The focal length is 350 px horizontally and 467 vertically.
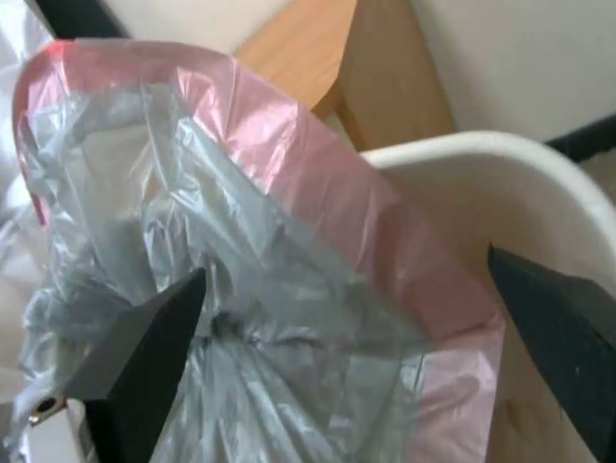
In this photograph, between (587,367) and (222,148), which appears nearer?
(587,367)

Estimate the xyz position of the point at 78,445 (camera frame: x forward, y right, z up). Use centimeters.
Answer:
(6.6, -4.2, -3.0)

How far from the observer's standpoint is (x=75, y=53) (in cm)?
14.8

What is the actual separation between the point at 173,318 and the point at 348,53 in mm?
246

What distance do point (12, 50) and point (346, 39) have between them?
554mm

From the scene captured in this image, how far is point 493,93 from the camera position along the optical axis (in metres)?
0.584

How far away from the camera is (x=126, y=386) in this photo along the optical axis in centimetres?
8.0

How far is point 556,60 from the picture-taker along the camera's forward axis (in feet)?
1.741

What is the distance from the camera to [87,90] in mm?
147

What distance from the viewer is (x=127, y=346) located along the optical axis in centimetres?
8.6

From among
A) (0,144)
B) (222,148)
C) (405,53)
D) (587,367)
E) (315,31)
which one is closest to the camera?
(587,367)

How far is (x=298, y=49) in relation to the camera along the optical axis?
372 mm

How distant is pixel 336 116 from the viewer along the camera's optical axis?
0.926 feet

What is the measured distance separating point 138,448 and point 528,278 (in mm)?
109

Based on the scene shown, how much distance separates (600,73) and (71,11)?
881mm

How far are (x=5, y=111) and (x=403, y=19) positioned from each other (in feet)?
1.974

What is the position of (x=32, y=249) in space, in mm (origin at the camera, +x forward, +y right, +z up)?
(478, -369, -18)

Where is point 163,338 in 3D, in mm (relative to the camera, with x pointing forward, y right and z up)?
(98, -40, -22)

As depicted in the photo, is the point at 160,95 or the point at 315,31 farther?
the point at 315,31

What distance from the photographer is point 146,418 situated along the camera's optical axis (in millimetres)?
88

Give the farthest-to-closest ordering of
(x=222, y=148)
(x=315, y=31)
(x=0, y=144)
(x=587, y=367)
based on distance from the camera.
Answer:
1. (x=0, y=144)
2. (x=315, y=31)
3. (x=222, y=148)
4. (x=587, y=367)

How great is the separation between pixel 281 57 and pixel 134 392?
1.205 ft

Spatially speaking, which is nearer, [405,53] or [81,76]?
[81,76]
